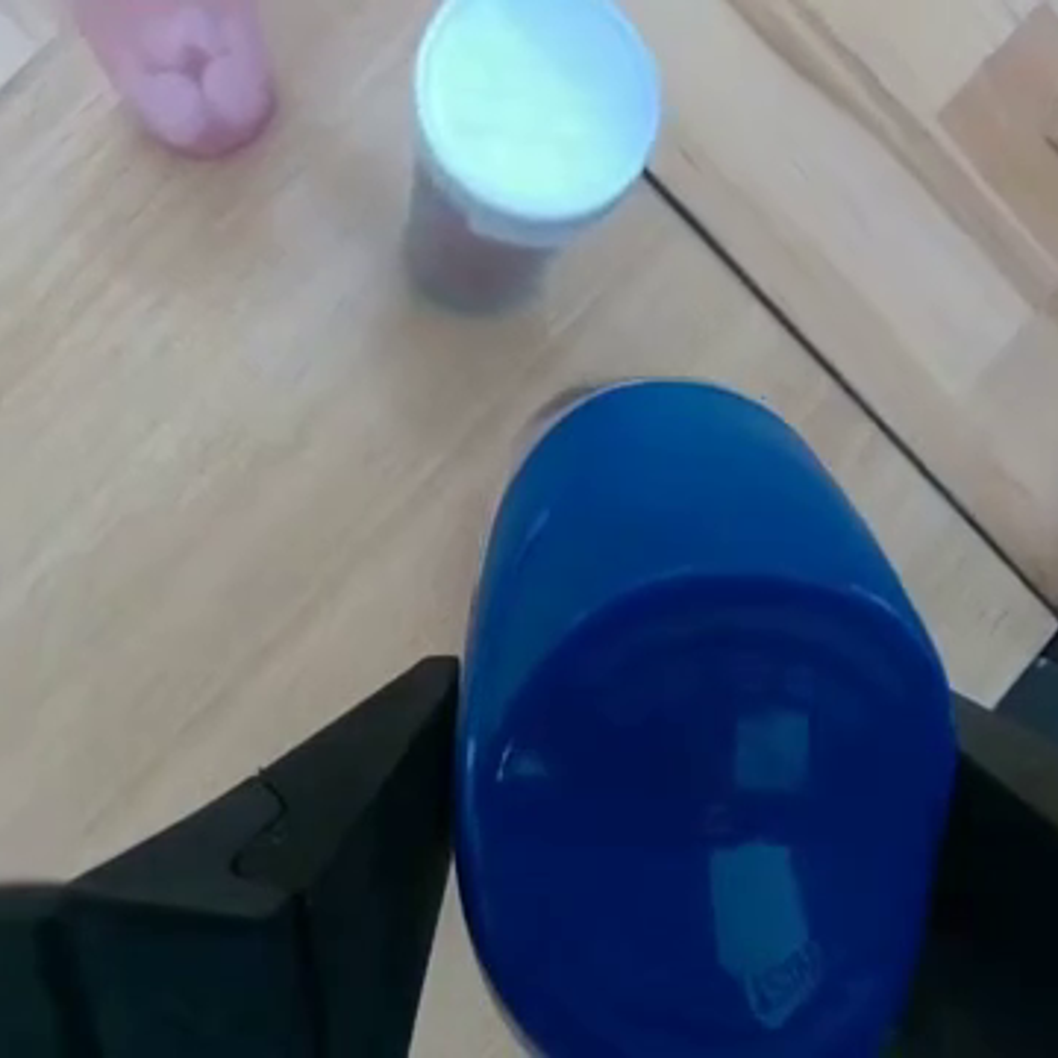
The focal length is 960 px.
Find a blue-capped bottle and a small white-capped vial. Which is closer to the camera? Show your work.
Blue-capped bottle: at (703, 706), depth ≈ 7.1 cm
Small white-capped vial: at (536, 142), depth ≈ 9.9 cm
Comparison: 7.1 < 9.9
Answer: blue-capped bottle
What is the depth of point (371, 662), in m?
0.158
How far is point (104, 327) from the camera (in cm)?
14.7
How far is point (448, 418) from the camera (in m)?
0.158
